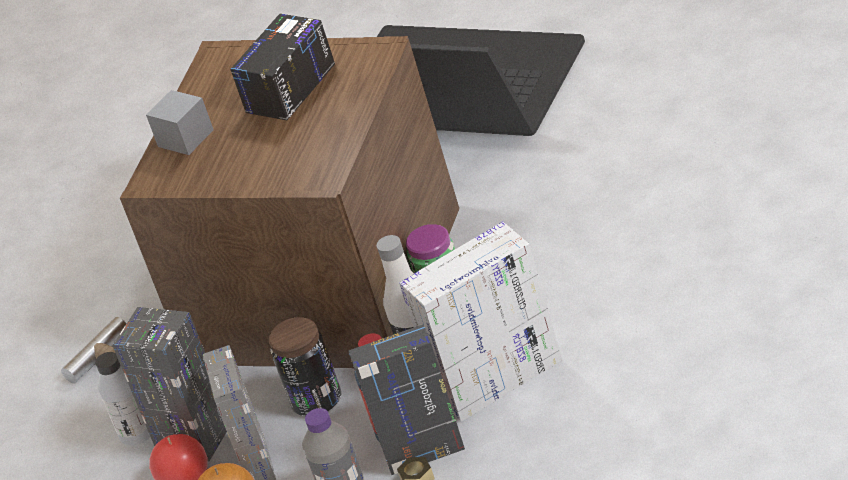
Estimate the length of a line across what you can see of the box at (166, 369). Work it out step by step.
Actual size: about 18.1 cm
Opposite edges: (142, 307), (194, 438)
Size in the image = sqrt((194 - 142)^2 + (438 - 307)^2) = 141 px
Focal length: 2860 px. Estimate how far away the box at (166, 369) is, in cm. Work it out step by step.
Depth = focal length * actual size / size in the image = 2860 * 18.1 / 141 = 367.1 cm
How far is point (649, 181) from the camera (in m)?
3.880
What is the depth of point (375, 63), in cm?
372.8
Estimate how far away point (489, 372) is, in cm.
359.0
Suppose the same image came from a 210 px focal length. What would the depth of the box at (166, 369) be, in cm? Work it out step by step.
Depth = focal length * actual size / size in the image = 210 * 18.1 / 141 = 27.0 cm
